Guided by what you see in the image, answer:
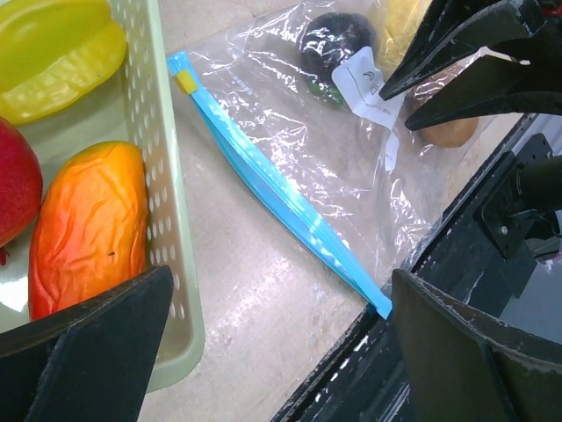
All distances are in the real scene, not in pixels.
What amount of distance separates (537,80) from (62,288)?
0.28 m

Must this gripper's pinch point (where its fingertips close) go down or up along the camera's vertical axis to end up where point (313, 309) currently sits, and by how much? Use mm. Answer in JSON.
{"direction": "down", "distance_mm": 54}

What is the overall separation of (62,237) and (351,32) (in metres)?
0.25

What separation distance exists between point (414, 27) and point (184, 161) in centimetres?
21.1

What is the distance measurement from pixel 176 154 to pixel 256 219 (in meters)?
0.12

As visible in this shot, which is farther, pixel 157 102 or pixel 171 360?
pixel 157 102

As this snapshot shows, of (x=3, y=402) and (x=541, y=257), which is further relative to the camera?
(x=541, y=257)

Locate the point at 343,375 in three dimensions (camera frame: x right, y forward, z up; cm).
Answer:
(5.1, 30.2, -13.3)

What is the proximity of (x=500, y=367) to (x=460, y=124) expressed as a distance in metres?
0.34

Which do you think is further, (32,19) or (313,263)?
(313,263)

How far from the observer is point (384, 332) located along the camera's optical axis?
327 mm

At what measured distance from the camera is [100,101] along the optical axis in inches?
9.94

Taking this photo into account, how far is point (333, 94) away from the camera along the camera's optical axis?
1.069 ft

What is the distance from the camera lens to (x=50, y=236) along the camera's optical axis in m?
0.19

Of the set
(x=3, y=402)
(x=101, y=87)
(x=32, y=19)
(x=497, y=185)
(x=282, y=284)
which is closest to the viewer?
(x=3, y=402)

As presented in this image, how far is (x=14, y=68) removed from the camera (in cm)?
19.3

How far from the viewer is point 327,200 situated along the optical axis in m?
0.33

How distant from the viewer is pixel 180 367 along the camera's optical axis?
171 mm

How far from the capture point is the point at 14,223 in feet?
0.59

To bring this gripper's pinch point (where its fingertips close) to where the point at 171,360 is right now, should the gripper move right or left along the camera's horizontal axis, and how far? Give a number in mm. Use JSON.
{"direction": "left", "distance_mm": 48}

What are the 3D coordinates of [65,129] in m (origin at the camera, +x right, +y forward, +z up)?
(-0.134, 0.241, 0.051)

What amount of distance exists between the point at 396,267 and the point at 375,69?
0.18 meters

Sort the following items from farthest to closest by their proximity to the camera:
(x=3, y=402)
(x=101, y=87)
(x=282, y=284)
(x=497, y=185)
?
1. (x=497, y=185)
2. (x=282, y=284)
3. (x=101, y=87)
4. (x=3, y=402)

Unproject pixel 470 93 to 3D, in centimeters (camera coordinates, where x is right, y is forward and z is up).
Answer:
(13.3, 25.9, 8.2)

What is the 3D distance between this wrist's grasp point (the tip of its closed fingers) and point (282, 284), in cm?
14.9

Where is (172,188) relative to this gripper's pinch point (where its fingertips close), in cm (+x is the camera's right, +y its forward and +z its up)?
(-5.2, 3.6, 3.6)

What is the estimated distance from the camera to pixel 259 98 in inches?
12.28
